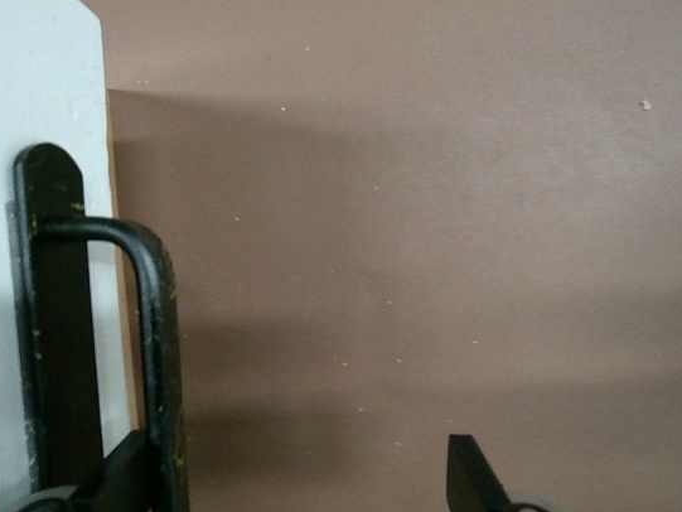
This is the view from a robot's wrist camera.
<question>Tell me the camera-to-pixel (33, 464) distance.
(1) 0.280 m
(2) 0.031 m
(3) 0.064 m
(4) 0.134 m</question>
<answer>(4)</answer>
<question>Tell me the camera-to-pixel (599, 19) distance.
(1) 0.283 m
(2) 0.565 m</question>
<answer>(1)</answer>
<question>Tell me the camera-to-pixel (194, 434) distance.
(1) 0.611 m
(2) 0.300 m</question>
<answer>(2)</answer>
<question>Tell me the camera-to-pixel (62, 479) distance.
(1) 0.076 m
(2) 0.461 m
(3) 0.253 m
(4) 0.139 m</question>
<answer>(4)</answer>
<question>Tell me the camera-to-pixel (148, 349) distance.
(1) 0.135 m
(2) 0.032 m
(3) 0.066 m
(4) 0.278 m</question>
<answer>(1)</answer>
